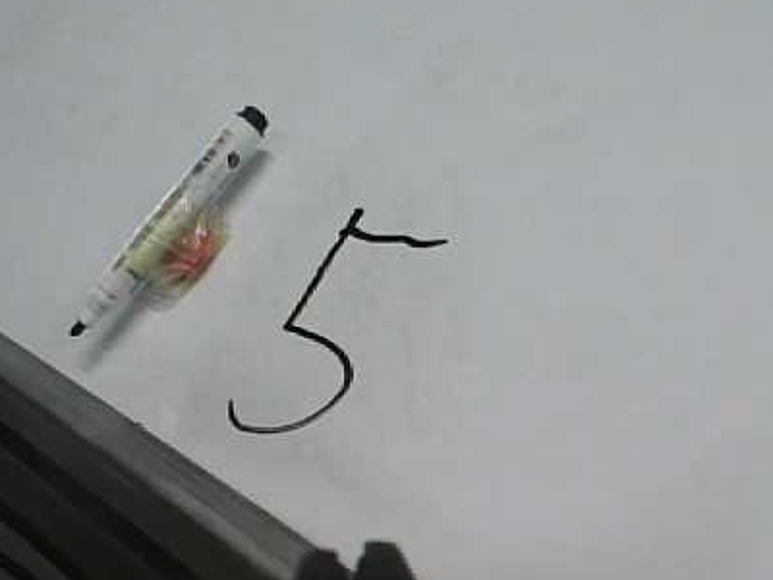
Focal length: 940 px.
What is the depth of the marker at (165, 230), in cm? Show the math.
Real size: about 12.4 cm
Edge pixels: (92, 324), (259, 111)
Apparent size = sqrt((259 - 92)^2 + (324 - 111)^2) = 271 px
Distance from the camera = focal length * real size / apparent size = 940 * 12.4 / 271 = 43.0 cm
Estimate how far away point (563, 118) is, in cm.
37.2
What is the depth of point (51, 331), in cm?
47.6
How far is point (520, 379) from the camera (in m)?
0.336
